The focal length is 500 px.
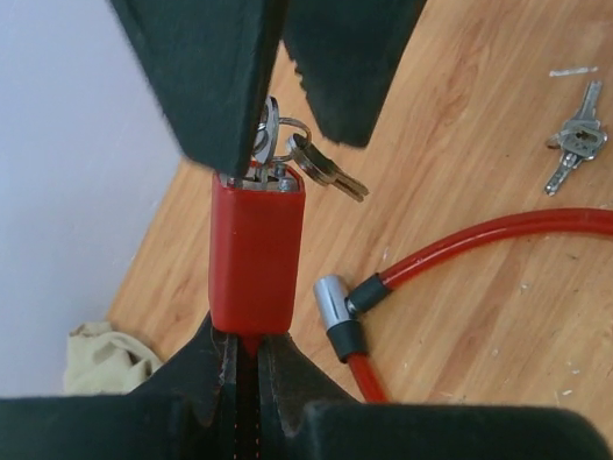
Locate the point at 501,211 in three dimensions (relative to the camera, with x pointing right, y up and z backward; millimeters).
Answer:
(116, 11, -317)

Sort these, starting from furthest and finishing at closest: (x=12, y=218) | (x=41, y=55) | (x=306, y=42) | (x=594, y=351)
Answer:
(x=12, y=218)
(x=41, y=55)
(x=594, y=351)
(x=306, y=42)

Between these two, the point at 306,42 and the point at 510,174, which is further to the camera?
the point at 510,174

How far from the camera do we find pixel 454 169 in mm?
351

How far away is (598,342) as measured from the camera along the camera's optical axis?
25.9 cm

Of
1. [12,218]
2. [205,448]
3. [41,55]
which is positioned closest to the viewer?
[205,448]

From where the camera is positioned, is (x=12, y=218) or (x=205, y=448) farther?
(x=12, y=218)

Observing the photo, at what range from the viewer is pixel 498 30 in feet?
1.201

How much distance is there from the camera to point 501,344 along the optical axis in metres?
0.289

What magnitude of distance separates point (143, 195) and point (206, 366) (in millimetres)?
557

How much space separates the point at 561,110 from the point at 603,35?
4.8cm

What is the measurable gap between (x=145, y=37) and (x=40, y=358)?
2.065 ft

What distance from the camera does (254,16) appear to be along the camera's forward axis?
75mm

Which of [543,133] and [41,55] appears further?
[41,55]

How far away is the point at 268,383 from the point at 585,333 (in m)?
0.232

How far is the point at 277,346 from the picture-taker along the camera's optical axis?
10.4 cm

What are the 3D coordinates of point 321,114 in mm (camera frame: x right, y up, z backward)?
(4, 32, -143)

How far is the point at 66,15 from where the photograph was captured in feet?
1.632

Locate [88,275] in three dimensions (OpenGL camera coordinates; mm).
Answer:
(-273, -57, -601)

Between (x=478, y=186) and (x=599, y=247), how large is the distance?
81mm

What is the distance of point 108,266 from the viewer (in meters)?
0.613

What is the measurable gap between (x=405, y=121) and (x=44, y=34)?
14.66 inches

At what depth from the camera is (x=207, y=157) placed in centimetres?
8.4
